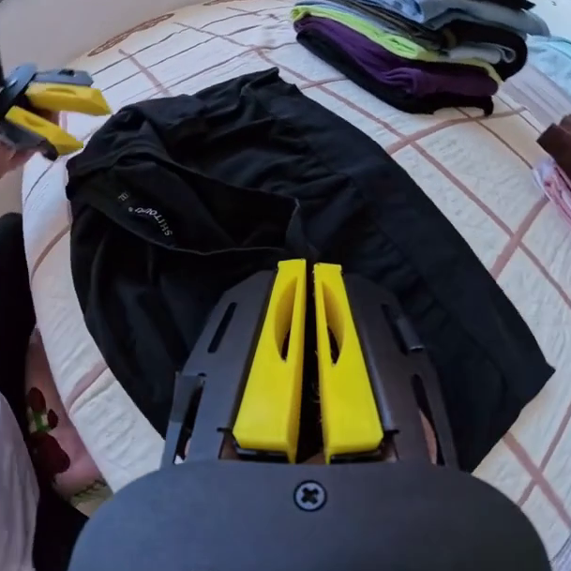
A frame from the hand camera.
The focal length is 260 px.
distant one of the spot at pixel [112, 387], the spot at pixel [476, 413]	spot at pixel [112, 387]
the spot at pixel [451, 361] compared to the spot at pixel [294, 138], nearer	spot at pixel [451, 361]
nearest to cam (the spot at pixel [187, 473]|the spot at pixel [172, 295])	spot at pixel [187, 473]
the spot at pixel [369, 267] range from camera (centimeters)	20.1
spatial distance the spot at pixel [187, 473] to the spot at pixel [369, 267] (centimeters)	18.7
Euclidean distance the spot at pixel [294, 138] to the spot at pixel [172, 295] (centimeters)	19.8
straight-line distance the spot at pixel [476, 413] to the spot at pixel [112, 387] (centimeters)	28.4
